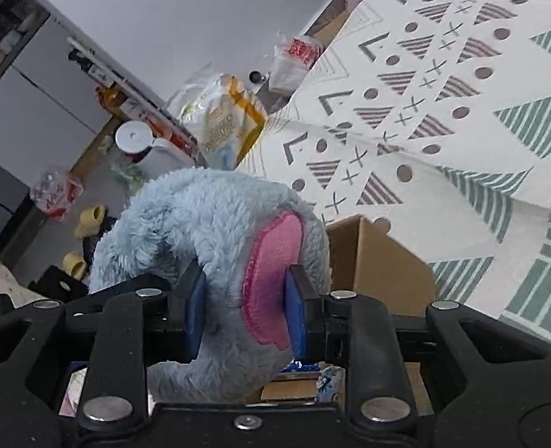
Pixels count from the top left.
Distance between the box at (380, 261) and the spot at pixel (468, 148) please
(Unit: millimetres) Number only.
=> 153
Distance between the spot at pixel (357, 394) and the spot at pixel (51, 230) please
(Unit: millimetres) Number only.
=> 2581
Distance between the spot at pixel (124, 351) and the spot at pixel (110, 249) please
(Unit: millimetres) Number only.
=> 102
Distance between the spot at pixel (303, 61) and the spot at pixel (534, 20) please
(Unit: millimetres) Number only.
=> 1065
I want to know how far the spot at pixel (124, 351) is from the camera. (Unit: millimetres) Number only.
=> 73
